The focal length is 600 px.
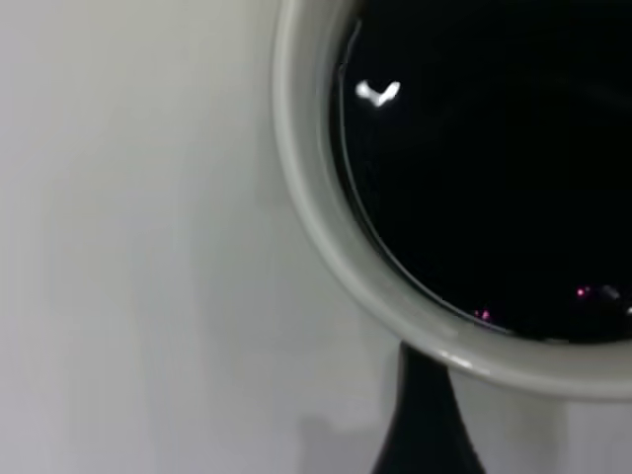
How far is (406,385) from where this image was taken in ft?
0.348

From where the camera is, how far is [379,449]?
8.7cm

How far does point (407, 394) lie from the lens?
0.338 feet

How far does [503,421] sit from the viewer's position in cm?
17.5

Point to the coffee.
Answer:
(494,157)

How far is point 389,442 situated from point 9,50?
198mm

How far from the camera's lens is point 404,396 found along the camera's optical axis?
0.103 m

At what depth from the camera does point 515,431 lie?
17.4 centimetres

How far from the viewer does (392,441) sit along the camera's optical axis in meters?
0.090

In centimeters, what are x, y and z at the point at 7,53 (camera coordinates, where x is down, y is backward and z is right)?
(-6.7, -21.5, -11.1)

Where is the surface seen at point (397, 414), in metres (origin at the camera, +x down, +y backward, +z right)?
(0.027, -0.097, 0.012)

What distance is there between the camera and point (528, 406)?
6.69 inches
